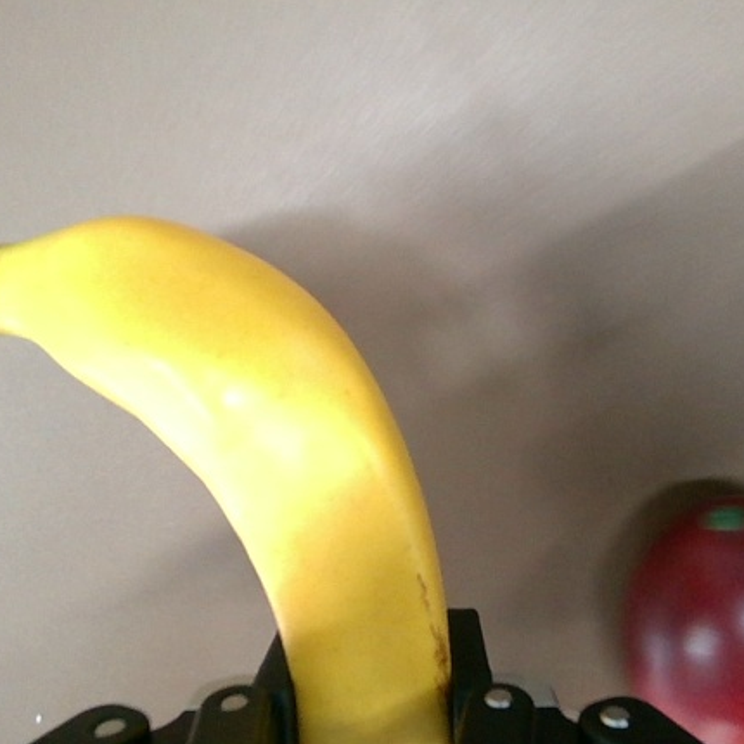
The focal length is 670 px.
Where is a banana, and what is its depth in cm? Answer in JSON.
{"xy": [196, 334], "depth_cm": 11.5}
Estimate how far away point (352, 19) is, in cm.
17.0
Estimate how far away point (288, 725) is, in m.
0.127
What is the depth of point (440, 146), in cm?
17.8
